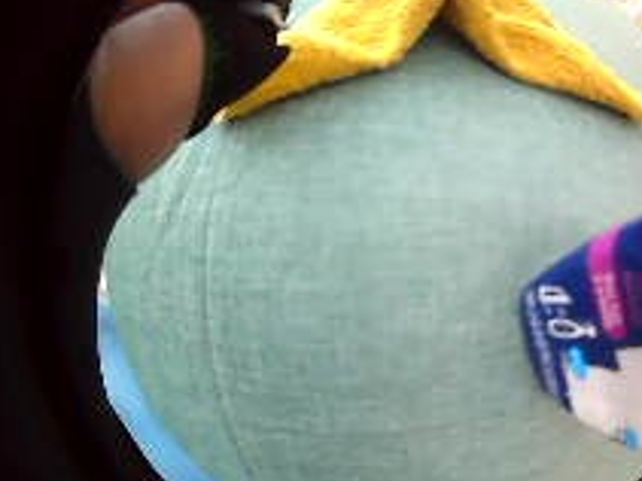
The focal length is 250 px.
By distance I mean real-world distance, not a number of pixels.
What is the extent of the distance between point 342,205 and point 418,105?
7.0 centimetres

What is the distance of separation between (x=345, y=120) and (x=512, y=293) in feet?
0.41

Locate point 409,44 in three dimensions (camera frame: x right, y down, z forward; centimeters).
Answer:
(3.7, -11.4, 11.0)

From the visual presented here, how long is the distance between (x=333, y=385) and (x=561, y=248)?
0.14 m

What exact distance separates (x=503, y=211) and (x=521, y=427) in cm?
12.8

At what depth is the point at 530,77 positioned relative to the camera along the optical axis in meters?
0.09

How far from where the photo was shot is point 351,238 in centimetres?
11.5

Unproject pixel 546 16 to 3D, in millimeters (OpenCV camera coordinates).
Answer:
(143, -181, 80)

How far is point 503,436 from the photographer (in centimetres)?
8.5

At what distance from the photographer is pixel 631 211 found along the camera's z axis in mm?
69

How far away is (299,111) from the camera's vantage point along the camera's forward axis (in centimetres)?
13.3

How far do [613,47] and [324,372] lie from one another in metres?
0.42

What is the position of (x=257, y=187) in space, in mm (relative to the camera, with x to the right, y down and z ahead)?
(-35, -26, 132)

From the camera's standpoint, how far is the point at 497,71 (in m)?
0.11

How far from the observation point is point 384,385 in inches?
4.09

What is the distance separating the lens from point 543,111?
3.79 inches

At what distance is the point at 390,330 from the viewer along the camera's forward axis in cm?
10.6

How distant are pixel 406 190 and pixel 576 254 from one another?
0.08 m
